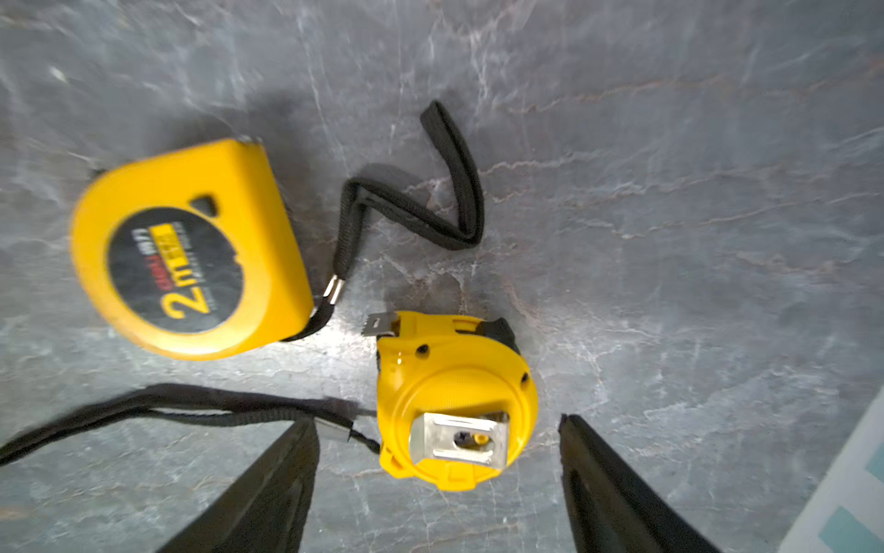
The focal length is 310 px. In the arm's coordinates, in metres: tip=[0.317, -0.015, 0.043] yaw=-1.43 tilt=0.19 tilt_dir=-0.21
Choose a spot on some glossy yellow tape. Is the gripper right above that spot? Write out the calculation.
Glossy yellow tape: pixel (455, 383)
Going straight down, the gripper lands at: (435, 420)
Gap right in the picture: about 0.007 m
Gap up in the picture: about 0.013 m
Picture right, in the arm's axes = (cos(yaw), sin(yaw)) = (cos(-1.43), sin(-1.43)) = (0.140, -0.990)
Picture up, in the arm's axes = (-sin(yaw), cos(yaw)) = (0.990, 0.140)
Move = gap right * picture right + gap up * picture up = 0.007 * (0.140, -0.990) + 0.013 * (0.990, 0.140) = (0.014, -0.005) m
Goal = tip + move = (0.317, -0.015) + (0.014, -0.005) = (0.331, -0.020) m
Distance to move = sqrt(0.014^2 + (-0.005)^2) = 0.015 m
Lined up (within 0.02 m)? 0.015 < 0.02, so yes
